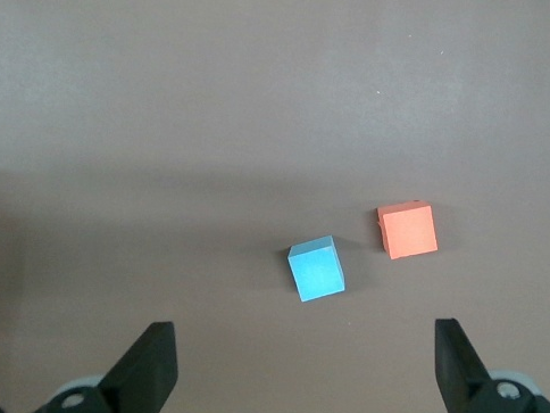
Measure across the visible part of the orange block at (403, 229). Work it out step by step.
Physical size ≈ 6.6 cm
Opposite edges: (382, 233), (433, 224)
Apparent size = √((433 - 382)² + (233 - 224)²) = 52 px
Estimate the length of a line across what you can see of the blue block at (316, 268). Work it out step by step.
Physical size ≈ 6.0 cm
Opposite edges: (293, 275), (338, 262)
Apparent size = √((338 - 293)² + (275 - 262)²) = 47 px
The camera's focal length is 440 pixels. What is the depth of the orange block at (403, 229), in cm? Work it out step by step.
Distance from the camera = focal length · physical size / apparent size = 440 · 6.6 / 52 = 55.8 cm
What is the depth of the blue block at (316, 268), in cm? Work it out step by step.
Distance from the camera = focal length · physical size / apparent size = 440 · 6.0 / 47 = 56.2 cm
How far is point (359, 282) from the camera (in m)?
0.622
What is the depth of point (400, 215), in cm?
55.6
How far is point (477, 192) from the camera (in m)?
0.615
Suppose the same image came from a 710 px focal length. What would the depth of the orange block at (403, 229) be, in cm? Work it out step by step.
Distance from the camera = focal length · physical size / apparent size = 710 · 6.6 / 52 = 90.1 cm
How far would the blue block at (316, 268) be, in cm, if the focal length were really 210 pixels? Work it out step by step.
Distance from the camera = focal length · physical size / apparent size = 210 · 6.0 / 47 = 26.8 cm
